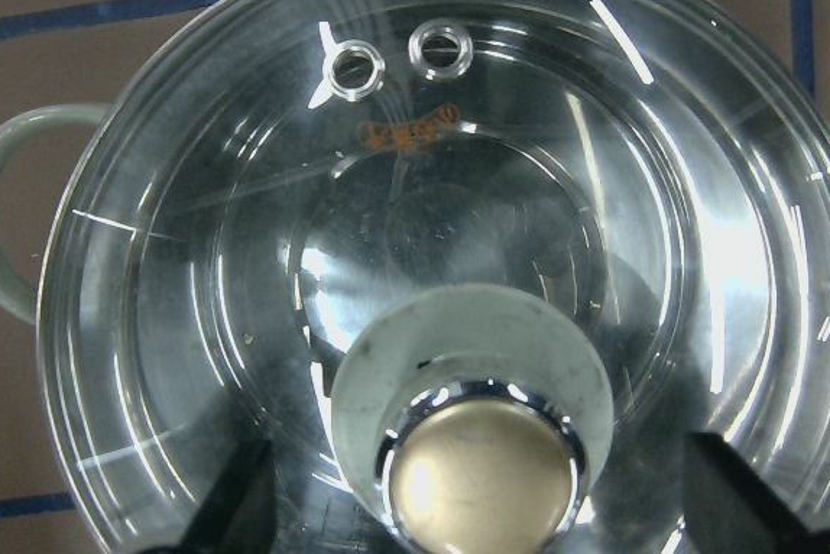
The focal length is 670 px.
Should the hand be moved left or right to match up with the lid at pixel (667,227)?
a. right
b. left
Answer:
a
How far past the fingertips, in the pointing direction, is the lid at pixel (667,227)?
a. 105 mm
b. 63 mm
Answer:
a
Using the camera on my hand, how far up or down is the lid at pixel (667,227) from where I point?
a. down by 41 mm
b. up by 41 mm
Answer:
b
